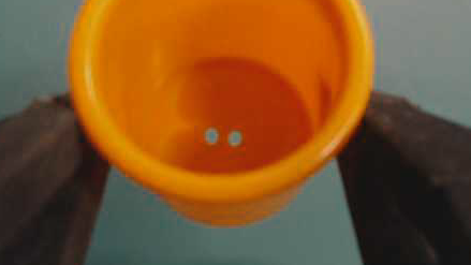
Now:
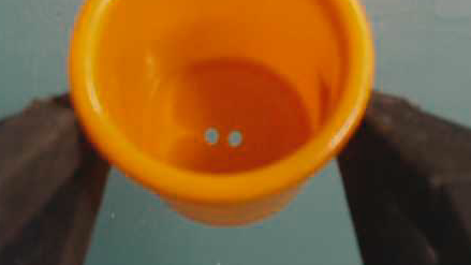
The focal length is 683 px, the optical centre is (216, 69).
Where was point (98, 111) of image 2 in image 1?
moved
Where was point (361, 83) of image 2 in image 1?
moved
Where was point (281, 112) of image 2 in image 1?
moved
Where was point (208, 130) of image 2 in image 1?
moved
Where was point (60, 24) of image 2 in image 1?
hidden
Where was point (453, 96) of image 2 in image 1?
out of view
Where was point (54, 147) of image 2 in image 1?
on the gripper
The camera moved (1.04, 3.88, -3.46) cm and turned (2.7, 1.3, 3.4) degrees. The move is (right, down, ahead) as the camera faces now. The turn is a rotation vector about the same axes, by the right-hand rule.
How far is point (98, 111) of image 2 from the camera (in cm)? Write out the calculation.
In image 1: it moved, so can't triangulate
Depth by eye ≈ 11.4 cm
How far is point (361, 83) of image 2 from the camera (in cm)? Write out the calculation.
In image 1: it moved, so can't triangulate
Depth by eye ≈ 11.4 cm
